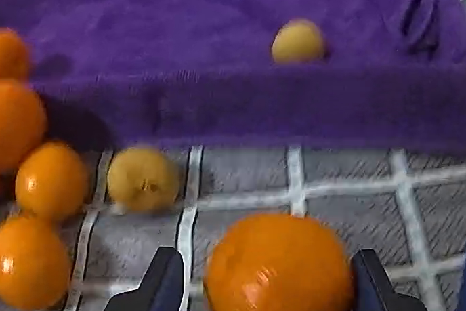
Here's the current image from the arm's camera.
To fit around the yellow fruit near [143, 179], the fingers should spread 2.8 centimeters.
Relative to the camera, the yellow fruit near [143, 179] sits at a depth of 14.7 centimeters.
